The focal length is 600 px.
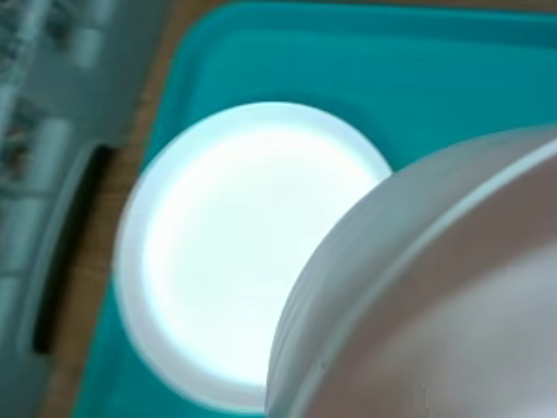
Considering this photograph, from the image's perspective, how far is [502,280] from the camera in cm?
13.5

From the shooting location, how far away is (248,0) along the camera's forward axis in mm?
407

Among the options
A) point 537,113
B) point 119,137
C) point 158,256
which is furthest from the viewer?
point 119,137

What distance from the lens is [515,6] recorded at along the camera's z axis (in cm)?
36.8

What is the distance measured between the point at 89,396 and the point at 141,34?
0.829 feet

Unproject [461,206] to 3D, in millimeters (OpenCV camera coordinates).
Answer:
(20, 0, 67)

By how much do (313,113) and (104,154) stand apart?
0.160m

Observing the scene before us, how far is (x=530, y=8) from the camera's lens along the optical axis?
364mm

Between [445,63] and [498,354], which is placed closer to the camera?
[498,354]

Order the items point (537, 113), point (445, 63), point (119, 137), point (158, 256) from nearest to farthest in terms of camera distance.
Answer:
point (537, 113) < point (445, 63) < point (158, 256) < point (119, 137)

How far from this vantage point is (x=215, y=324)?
37.1cm

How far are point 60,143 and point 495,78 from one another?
0.269 meters

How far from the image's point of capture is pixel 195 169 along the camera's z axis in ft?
1.293

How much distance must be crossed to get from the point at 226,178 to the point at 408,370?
26.8 cm

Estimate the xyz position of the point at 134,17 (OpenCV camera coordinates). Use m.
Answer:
(-0.101, -0.133, 0.422)

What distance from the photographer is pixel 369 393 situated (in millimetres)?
134

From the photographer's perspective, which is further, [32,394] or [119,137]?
[119,137]

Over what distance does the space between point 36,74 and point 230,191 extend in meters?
0.136

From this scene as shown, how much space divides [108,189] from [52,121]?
7.1 centimetres

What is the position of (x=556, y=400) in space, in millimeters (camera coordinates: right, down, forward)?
(65, 45, 140)

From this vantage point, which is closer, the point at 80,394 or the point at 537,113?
the point at 537,113

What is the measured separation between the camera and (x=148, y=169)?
0.391 m

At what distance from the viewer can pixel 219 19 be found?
1.357 feet
